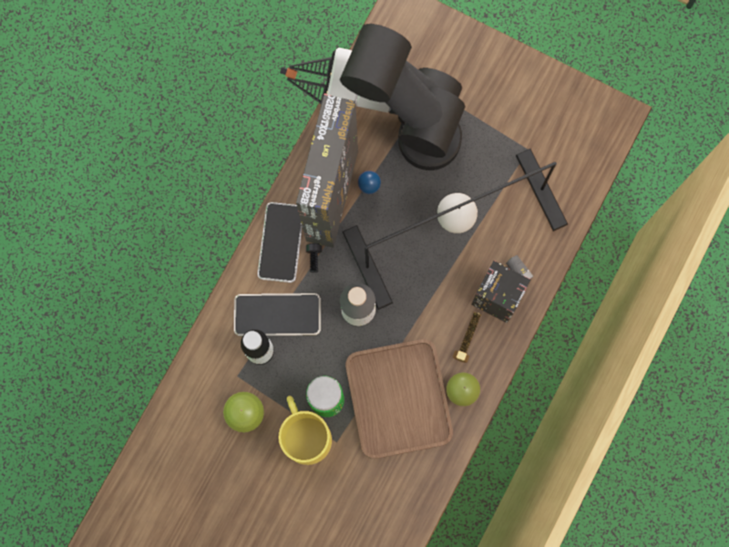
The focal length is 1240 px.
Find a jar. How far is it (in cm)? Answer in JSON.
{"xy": [325, 397], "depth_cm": 211.6}
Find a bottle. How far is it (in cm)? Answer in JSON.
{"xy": [357, 304], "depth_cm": 213.3}
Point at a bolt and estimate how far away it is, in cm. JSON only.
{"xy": [313, 255], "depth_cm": 227.8}
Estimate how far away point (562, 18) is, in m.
3.234
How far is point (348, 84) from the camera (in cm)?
205.3
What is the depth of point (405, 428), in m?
2.235
